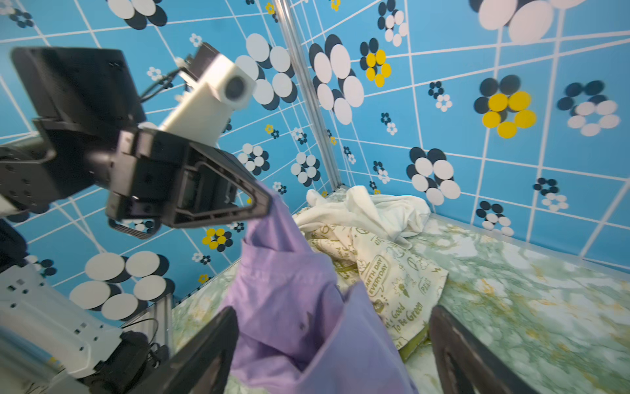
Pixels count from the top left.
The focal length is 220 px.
How far from the camera would you say pixel (428, 13) is? Measure in mm.
456
Pick the nearer of pixel (292, 281) and pixel (437, 196).
pixel (292, 281)
Compared with pixel (306, 116), is pixel (403, 28) farther from the camera? Answer yes or no.
no
Pixel (123, 304): less than 400 millimeters from camera? Answer yes or no.
no
Measure pixel (591, 279) to pixel (437, 196), straight line. Measure in mm.
329
Depth of pixel (591, 279) from the viewer? Measure in mm.
390
